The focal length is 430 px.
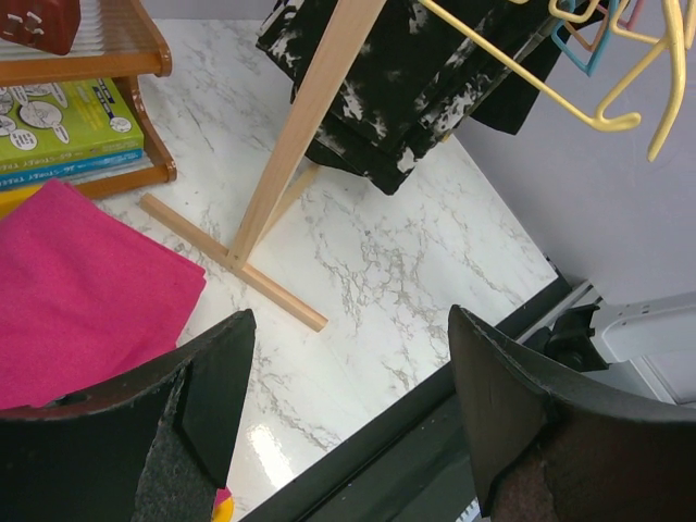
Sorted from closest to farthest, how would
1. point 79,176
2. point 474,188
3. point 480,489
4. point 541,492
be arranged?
point 541,492, point 480,489, point 79,176, point 474,188

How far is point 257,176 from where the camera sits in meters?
0.627

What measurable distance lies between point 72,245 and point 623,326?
23.28 inches

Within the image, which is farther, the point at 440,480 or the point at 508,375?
the point at 440,480

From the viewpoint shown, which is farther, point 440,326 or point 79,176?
point 440,326

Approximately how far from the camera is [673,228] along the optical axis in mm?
730

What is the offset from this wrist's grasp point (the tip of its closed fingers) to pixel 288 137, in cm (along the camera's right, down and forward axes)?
(-5.2, -12.1, 19.9)

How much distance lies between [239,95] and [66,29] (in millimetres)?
323

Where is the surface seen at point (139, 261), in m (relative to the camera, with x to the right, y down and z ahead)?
(-0.182, -0.001, 0.361)

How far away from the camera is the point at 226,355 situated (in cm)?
11.6

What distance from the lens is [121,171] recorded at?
0.518 meters

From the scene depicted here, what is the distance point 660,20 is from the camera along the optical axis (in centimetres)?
64.3

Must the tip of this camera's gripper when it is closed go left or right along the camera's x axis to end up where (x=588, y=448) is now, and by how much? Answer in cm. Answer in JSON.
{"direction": "right", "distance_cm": 3.5}

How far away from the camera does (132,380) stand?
0.086 metres

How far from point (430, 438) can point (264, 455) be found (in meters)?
0.216

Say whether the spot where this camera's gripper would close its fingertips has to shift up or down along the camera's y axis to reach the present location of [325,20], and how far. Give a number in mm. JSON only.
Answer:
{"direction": "up", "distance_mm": 252}

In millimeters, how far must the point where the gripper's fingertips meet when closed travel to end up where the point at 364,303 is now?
458

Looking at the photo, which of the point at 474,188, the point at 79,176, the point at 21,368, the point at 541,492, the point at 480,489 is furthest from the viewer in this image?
the point at 474,188

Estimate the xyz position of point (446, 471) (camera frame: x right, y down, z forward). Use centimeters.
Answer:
(11.7, 26.5, 53.6)

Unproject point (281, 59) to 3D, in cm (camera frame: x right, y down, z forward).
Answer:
(-7.5, -20.8, 43.5)

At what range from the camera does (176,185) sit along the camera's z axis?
0.561 meters

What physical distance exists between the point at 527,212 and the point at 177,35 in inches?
29.12

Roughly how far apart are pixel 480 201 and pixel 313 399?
523mm

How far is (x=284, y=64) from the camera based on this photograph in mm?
438

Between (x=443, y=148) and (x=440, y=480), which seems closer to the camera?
(x=440, y=480)

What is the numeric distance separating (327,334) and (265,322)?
0.272 feet

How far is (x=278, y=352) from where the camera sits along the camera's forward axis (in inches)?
20.37
